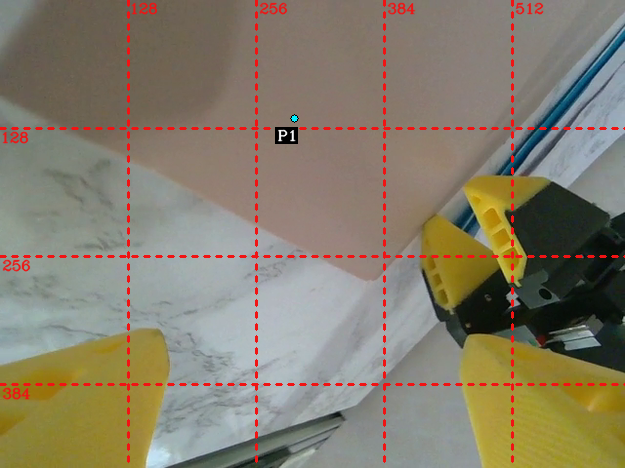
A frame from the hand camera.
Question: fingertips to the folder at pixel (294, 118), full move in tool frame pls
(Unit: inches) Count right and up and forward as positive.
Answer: [+0, +2, +2]

